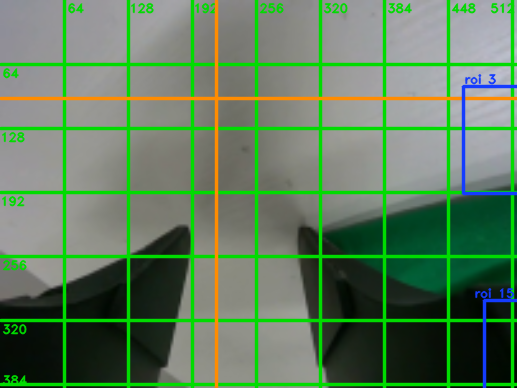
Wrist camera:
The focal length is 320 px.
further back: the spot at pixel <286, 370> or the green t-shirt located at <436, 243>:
The spot at pixel <286, 370>.
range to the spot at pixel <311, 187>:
0.137m.
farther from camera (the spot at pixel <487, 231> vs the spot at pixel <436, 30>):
The spot at pixel <487, 231>.
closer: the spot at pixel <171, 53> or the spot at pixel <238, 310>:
The spot at pixel <171, 53>.
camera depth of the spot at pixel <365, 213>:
0.141m.
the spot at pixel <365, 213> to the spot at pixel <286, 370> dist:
0.167m.
